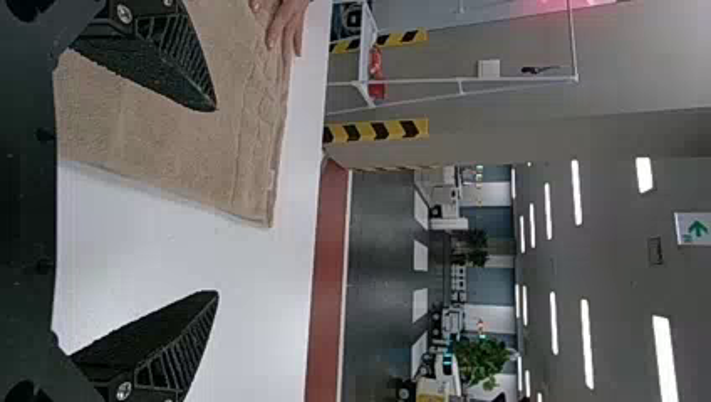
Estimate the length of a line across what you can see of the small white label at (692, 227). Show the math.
Actual span ≈ 22.0 cm
Edges: (692, 213), (692, 245)
Span in the image = 245 - 213 = 32 px
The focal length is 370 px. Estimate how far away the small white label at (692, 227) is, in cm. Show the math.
Distance = focal length × actual span / span in the image = 370 × 22.0 / 32 = 254.4 cm
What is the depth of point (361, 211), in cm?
365.3
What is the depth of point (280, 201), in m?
0.521
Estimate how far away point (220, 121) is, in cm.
38.6
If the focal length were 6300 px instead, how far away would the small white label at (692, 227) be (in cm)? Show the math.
Distance = focal length × actual span / span in the image = 6300 × 22.0 / 32 = 4331.2 cm
